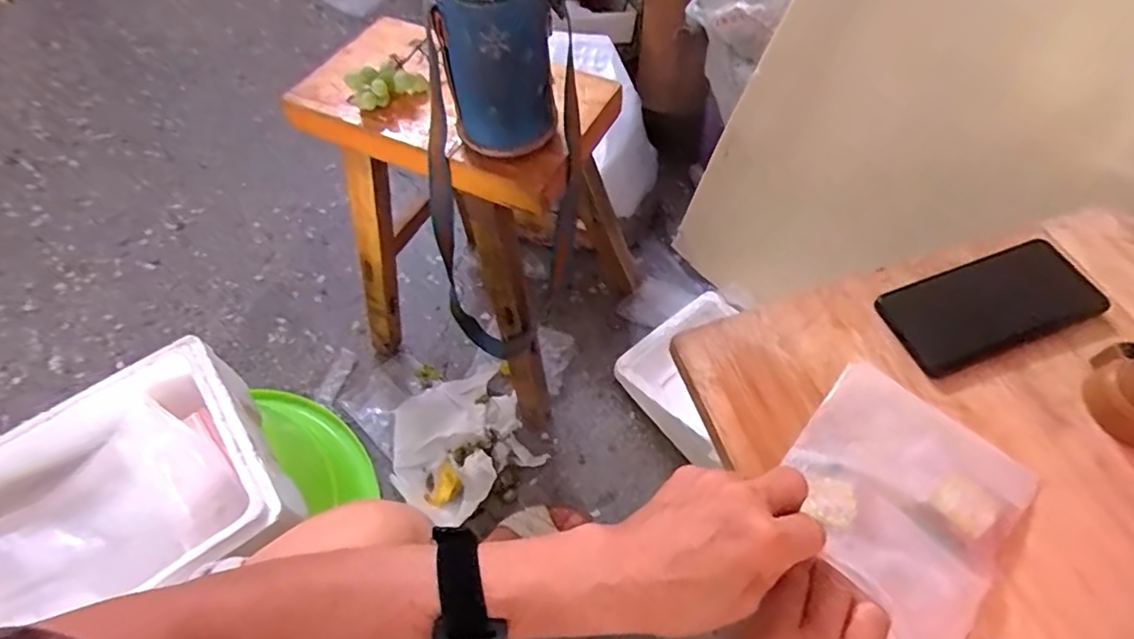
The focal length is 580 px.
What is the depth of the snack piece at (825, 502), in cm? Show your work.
Edge pixels: (800, 510), (857, 510)
True span: about 3.7 cm
Span in pixels = 857 - 800 = 57 px
Distance from the camera = focal length * true span / span in pixels = 580 * 3.7 / 57 = 37.6 cm
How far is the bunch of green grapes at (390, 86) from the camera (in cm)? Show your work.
Edge pixels: (350, 103), (426, 78)
True span: about 8.6 cm
Span in pixels = sqrt((426 - 350)^2 + (103 - 78)^2) = 80 px
Distance from the camera = focal length * true span / span in pixels = 580 * 8.6 / 80 = 62.4 cm
